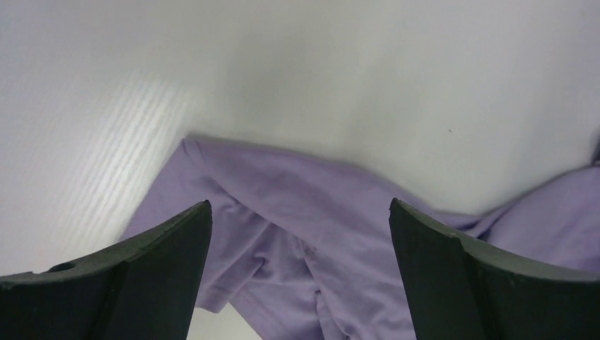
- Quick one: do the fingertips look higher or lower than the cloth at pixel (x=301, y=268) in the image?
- higher
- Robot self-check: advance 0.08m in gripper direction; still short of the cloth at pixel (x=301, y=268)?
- no
